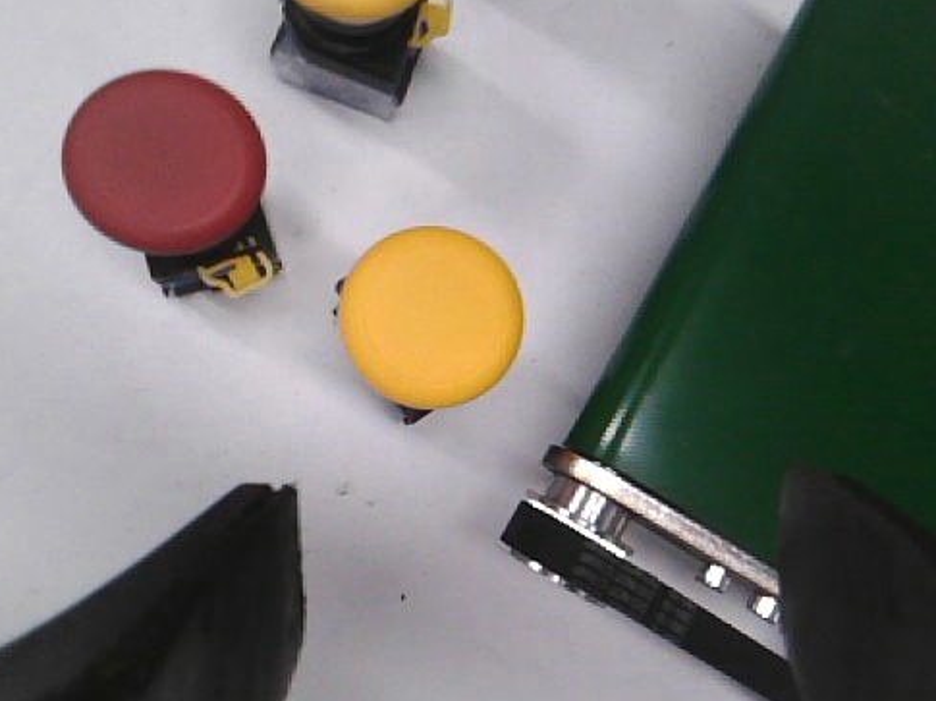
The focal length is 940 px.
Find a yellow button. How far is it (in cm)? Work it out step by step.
Position in the image: (433, 311)
Edges: (351, 357), (514, 276)
Size in pixels = √((514 − 351)² + (357 − 276)²) = 182 px
Real size ≈ 3.8 cm
Depth = focal length × real size ÷ size in pixels = 940 × 3.8 ÷ 182 = 19.6 cm
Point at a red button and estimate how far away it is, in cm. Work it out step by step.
Position in the image: (163, 151)
Edges: (164, 70), (164, 253)
Size in pixels = 253 − 70 = 183 px
Real size ≈ 3.7 cm
Depth = focal length × real size ÷ size in pixels = 940 × 3.7 ÷ 183 = 19.0 cm
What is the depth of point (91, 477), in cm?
24.9
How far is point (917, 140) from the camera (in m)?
0.229
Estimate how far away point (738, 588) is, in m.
0.220
